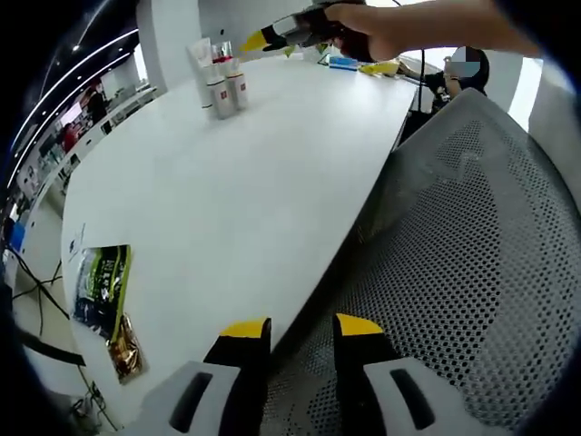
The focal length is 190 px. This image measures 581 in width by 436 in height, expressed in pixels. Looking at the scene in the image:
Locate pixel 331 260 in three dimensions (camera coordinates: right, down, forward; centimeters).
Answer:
(2.7, 2.5, 15.6)

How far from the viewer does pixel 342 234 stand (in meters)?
0.169

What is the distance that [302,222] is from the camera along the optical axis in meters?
0.177

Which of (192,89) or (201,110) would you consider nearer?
(201,110)

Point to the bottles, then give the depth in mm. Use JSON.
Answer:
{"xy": [218, 78], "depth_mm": 244}

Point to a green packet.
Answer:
(101, 283)

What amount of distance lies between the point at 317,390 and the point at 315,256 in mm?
109

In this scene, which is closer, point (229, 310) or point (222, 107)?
point (229, 310)

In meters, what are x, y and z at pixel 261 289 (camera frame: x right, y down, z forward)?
(-0.029, 0.046, 0.143)

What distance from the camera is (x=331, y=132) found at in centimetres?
26.9

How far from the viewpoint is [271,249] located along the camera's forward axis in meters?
0.162

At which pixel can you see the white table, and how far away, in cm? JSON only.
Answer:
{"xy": [236, 182], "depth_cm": 20.7}

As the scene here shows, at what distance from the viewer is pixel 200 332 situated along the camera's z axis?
0.121 m

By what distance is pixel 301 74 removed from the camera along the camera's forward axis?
547mm

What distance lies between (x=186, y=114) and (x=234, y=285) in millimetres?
465

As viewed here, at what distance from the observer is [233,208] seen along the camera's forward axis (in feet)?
0.612

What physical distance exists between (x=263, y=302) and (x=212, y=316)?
0.143ft

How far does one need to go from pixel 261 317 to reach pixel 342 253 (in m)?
0.087

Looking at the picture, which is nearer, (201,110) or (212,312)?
(212,312)

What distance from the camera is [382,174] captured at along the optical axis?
0.231m
